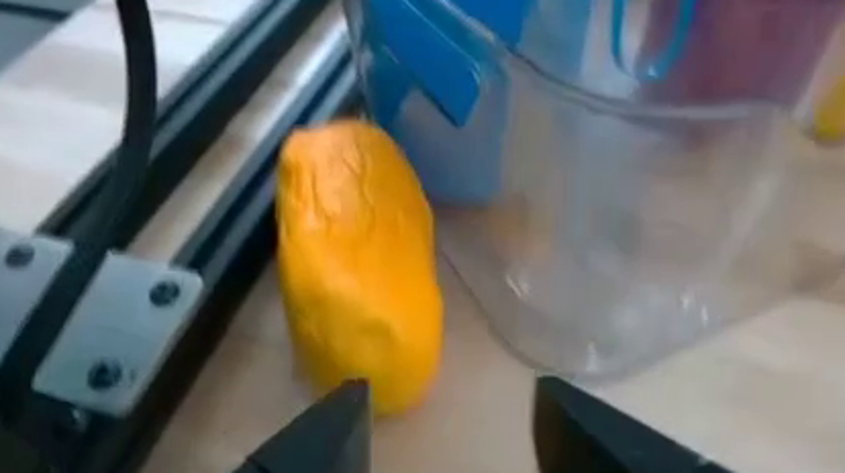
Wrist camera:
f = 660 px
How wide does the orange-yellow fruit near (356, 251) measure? 43 mm.
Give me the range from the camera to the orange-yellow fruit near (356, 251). 178 mm.
